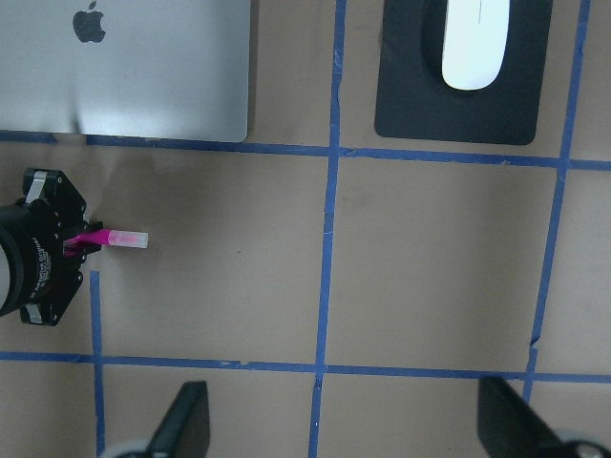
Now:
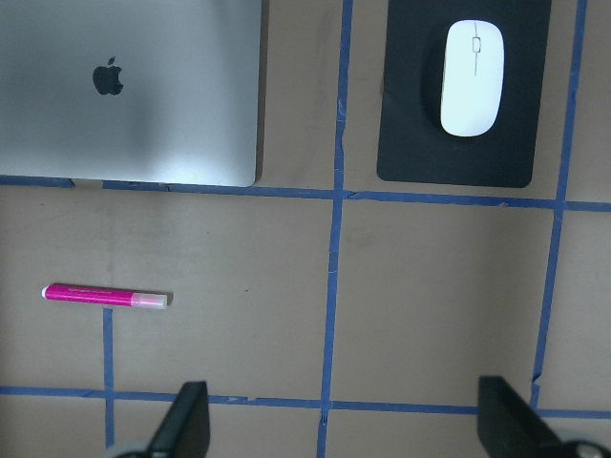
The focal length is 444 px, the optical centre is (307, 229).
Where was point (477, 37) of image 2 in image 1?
out of view
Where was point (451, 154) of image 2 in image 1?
[452, 108]
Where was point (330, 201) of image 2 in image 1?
[326, 159]
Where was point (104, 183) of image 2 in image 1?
[87, 138]
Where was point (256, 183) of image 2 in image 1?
[248, 139]
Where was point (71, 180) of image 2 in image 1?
[52, 135]
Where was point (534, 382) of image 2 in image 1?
[532, 345]
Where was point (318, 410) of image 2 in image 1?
[312, 374]
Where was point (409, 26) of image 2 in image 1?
out of view
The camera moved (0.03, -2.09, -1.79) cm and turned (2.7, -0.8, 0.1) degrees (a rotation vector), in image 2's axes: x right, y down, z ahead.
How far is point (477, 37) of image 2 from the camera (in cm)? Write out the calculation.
In image 1: out of view, so can't triangulate
Depth by eye ~ 43.3 cm
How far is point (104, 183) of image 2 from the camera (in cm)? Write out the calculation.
In image 1: (87, 138)
Lens distortion: small
Corrected for the turn = (87, 138) rotated by (-2.7, 0.8, -0.1) degrees = (96, 161)
Parallax in y = 161 - 183 = -22 px
Pixels from centre = 161 - 229 = -68 px
Depth = (focal length * move down - pixels from centre * move ahead) / parallax = (444 * (-2.09) - (-68) * (-1.79)) / (-22) = (-927.96 - 121.72) / (-22) = -1049.68 / (-22) = 47.7 cm
